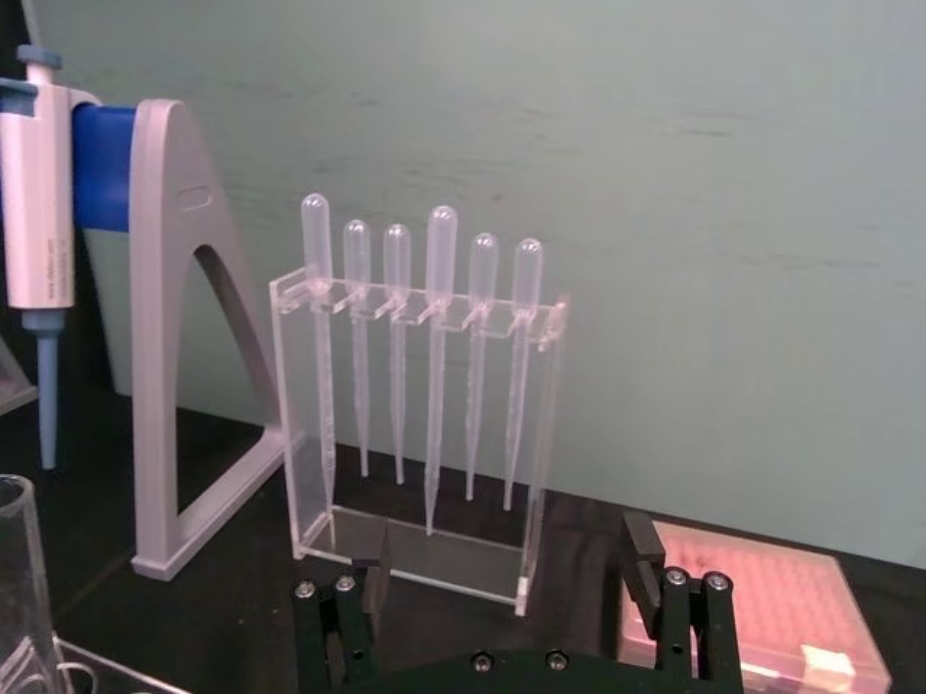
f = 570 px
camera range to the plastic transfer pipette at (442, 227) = 11.3 in
